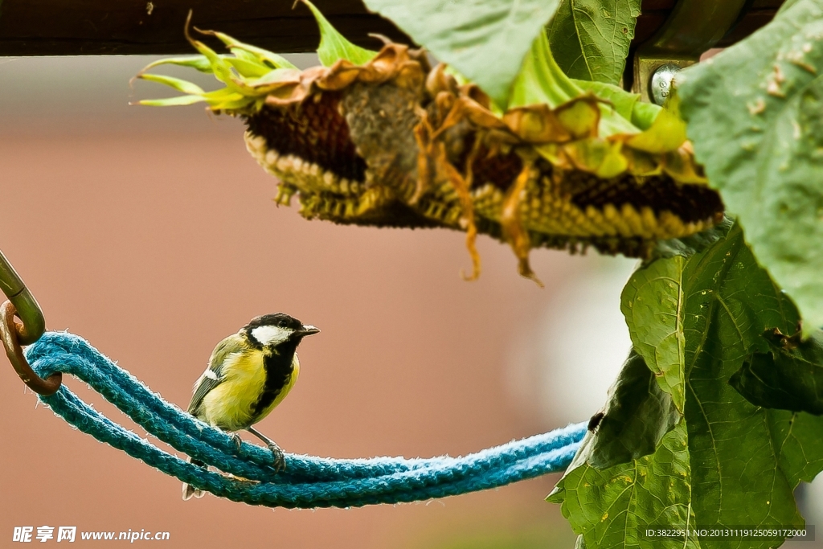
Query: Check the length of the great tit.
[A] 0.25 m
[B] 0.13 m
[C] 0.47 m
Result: B
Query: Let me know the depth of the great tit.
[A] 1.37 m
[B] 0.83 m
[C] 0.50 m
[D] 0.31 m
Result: B
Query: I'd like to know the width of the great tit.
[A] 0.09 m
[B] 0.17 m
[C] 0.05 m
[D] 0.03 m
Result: C
